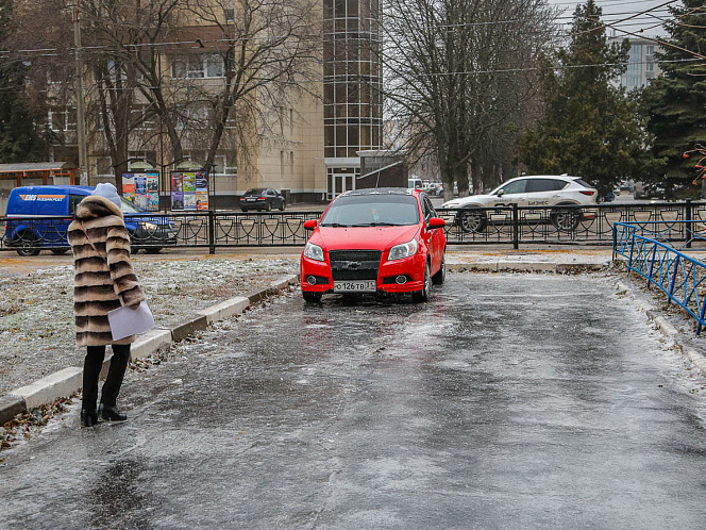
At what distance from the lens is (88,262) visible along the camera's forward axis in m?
6.49

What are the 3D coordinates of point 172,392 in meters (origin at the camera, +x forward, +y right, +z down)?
(7.57, -1.59, 1.12)

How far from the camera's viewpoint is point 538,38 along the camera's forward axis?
4527 cm

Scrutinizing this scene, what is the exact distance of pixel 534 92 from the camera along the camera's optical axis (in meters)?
45.6

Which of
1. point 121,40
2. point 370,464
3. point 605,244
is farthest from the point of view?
point 121,40

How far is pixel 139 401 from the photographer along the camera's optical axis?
7.25m

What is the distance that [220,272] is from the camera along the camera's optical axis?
1649 centimetres

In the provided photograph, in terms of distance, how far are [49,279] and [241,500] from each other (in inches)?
471

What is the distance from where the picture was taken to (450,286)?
15.5 meters

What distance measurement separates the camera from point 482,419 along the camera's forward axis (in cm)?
640

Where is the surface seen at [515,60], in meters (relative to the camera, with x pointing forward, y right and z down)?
(42.41, 7.90, -9.98)

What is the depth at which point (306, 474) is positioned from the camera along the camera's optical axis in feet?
16.9

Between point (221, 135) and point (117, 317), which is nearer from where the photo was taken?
point (117, 317)

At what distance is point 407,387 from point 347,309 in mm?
5304

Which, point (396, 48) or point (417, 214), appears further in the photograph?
point (396, 48)

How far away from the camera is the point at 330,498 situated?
15.4ft

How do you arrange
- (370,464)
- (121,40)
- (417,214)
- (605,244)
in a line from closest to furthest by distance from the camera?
(370,464)
(417,214)
(605,244)
(121,40)

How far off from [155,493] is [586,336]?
6.50m

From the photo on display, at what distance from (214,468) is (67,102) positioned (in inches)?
1508

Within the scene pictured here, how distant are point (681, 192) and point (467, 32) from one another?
1616 cm

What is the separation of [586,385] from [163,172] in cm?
4073

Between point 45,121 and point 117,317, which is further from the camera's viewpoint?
point 45,121

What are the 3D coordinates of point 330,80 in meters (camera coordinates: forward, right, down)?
(48.26, -1.28, -10.30)
